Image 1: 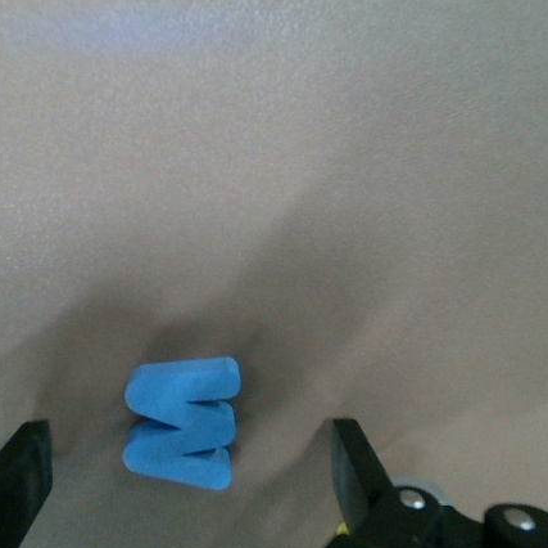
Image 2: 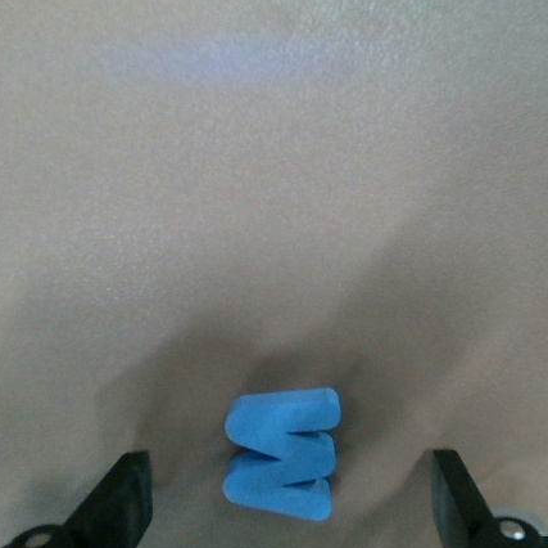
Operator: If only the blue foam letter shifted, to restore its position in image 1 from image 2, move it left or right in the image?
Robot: left
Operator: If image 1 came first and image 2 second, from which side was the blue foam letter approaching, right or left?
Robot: left
